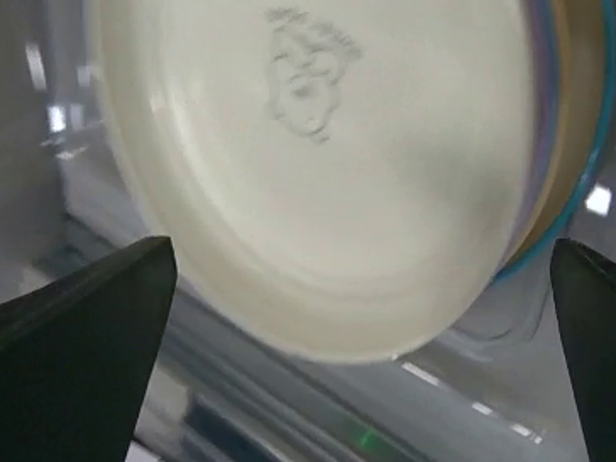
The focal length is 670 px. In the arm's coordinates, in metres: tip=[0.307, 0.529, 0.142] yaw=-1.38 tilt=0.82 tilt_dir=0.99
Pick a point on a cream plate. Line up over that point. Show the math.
Cream plate: pixel (308, 29)
Spot straight below the gripper: (491, 181)
Gap right in the image ≈ -0.064 m
Gap up in the image ≈ 0.039 m
Image right, in the arm's axes = (cos(yaw), sin(yaw)) = (cos(-1.38), sin(-1.38)) = (0.190, -0.982)
Image up, in the arm's axes = (-sin(yaw), cos(yaw)) = (0.982, 0.190)
Move = gap right × image right + gap up × image up = -0.064 × (0.190, -0.982) + 0.039 × (0.982, 0.190) = (0.026, 0.070) m
Target = tip + move = (0.307, 0.529) + (0.026, 0.070) = (0.333, 0.599) m
Length of the move = √(0.026² + 0.070²) = 0.075 m
Lined up before moving (within 0.02 m)? 0.075 ≥ 0.02, so no
